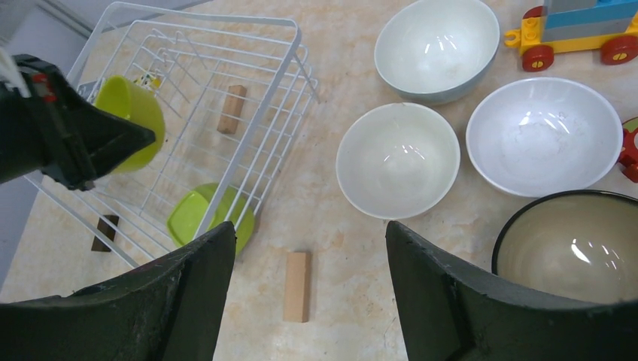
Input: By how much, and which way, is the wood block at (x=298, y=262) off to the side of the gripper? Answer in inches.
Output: Maybe 0.8in to the left.
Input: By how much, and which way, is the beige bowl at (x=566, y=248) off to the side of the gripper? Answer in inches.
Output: Maybe 8.7in to the right.
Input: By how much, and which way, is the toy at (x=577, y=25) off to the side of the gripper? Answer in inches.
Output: Maybe 9.4in to the right.
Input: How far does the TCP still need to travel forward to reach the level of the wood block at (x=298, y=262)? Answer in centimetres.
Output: Still 8.9cm.
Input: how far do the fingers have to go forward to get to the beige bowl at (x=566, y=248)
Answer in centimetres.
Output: It's 5.8cm.
